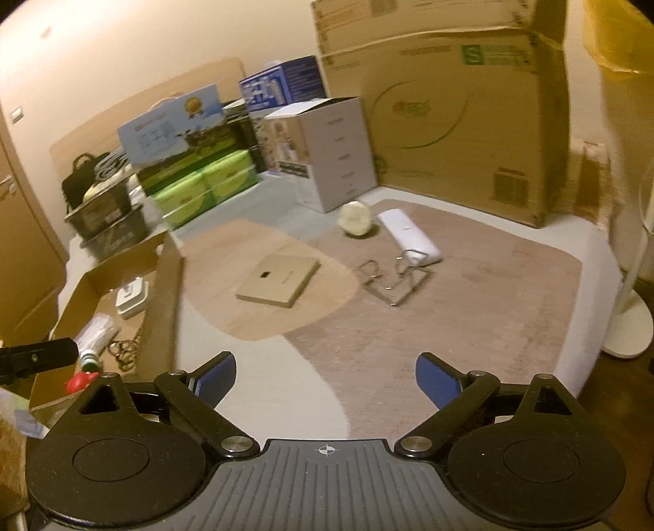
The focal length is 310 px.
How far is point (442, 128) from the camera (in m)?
0.384
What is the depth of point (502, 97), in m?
0.280
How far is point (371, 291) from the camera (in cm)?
34.8
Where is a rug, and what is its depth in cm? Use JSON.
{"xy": [470, 311], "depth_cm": 28.8}
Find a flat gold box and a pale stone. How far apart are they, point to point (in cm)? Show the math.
Flat gold box: at (278, 280), depth ≈ 39.0 cm
Pale stone: at (354, 219), depth ≈ 43.0 cm
Gap in the image plane ≈ 13.5 cm
Depth gap = 43.0 - 39.0 = 4.0 cm
Distance = √(gap in the image plane² + depth gap²) = √(13.5² + 4.0²) = 14.1 cm
